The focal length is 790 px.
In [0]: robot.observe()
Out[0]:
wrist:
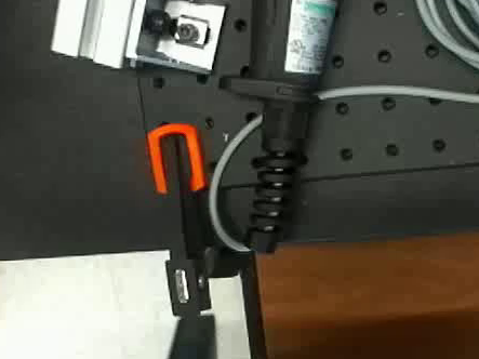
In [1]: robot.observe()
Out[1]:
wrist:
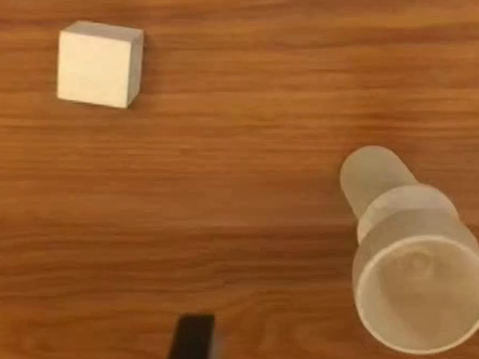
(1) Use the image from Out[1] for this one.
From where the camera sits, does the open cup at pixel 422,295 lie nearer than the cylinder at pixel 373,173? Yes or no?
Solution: yes
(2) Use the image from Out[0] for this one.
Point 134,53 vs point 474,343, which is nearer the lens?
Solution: Depth-wise, of point 134,53 and point 474,343, the nearer is point 134,53.
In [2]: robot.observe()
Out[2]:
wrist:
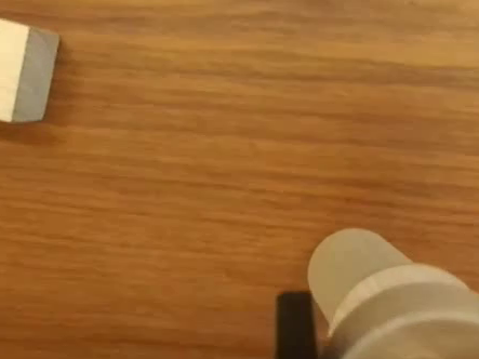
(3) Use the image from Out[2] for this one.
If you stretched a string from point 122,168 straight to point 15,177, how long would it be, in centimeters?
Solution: Between point 122,168 and point 15,177, the distance is 3.8 cm.
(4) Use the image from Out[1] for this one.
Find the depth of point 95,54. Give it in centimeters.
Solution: From the lens, point 95,54 is about 34.9 cm away.
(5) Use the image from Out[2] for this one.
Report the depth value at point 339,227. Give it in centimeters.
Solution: Relative to the camera, point 339,227 sits at a depth of 26.9 cm.
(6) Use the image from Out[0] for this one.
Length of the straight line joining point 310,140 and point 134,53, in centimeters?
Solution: Measured point to point, point 310,140 and point 134,53 are 10.9 cm apart.
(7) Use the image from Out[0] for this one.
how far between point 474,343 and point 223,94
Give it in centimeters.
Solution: The segment joining point 474,343 and point 223,94 has a length of 35.2 cm.
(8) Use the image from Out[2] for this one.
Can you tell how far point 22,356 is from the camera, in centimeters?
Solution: Point 22,356 is at a depth of 28.8 cm.
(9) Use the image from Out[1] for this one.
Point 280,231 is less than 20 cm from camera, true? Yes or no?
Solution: no
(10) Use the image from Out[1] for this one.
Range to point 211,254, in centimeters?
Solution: Point 211,254 lies at roughly 40.8 cm from the camera.
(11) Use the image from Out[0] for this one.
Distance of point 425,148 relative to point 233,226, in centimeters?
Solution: Measured point to point, point 233,226 and point 425,148 are 12.2 cm apart.
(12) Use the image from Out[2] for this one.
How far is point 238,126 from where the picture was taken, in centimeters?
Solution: The estimated depth of point 238,126 from the camera is 27.0 cm.
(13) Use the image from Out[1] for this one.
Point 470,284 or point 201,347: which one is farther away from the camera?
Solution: Between point 470,284 and point 201,347, the one lying at greater depth is point 470,284.
